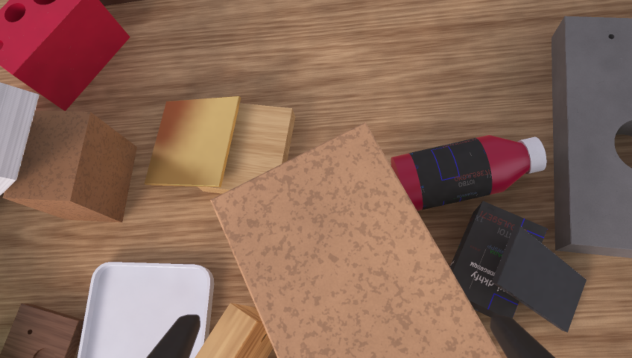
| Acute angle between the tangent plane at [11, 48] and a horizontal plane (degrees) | 0 deg |
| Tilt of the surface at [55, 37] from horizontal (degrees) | 90 deg |
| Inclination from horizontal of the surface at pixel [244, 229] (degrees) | 0 deg |
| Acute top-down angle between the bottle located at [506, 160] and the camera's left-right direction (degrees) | 11 deg |
